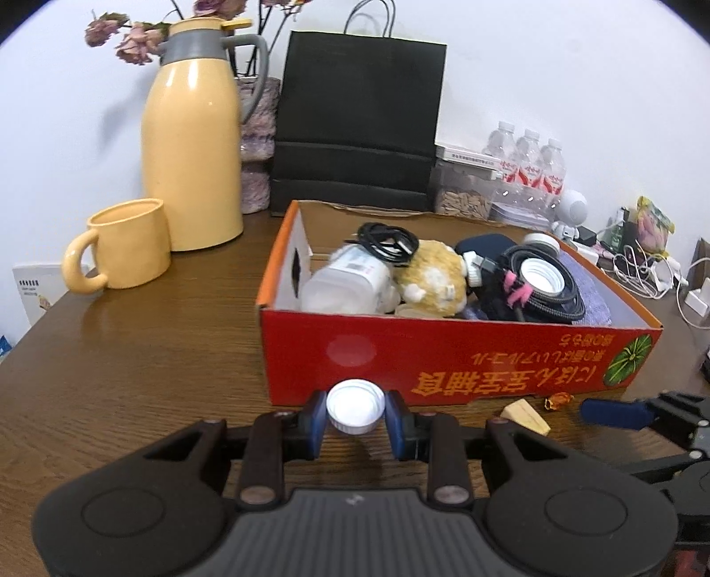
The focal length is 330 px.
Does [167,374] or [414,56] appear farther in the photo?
[414,56]

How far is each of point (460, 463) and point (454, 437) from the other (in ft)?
0.045

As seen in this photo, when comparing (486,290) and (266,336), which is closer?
(266,336)

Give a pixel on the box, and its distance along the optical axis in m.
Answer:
(443, 355), 0.177 m

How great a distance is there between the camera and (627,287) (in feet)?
1.544

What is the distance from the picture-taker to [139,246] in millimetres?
281

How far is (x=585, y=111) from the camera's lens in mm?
493

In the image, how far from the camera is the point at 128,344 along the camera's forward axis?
222 millimetres

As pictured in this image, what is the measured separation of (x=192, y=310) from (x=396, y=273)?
18.2 centimetres

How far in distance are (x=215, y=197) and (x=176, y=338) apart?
211 mm

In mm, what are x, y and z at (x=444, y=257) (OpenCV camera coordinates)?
(69, -49, 249)

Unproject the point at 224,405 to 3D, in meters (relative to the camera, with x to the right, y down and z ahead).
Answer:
(-0.083, 0.053, 0.191)

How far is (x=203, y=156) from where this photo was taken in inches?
12.81

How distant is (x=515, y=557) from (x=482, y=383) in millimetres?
166

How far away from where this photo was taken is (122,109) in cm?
46.4

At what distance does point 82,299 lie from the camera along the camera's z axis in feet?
0.875

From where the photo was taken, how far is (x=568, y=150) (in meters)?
0.550

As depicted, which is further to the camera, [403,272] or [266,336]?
[403,272]
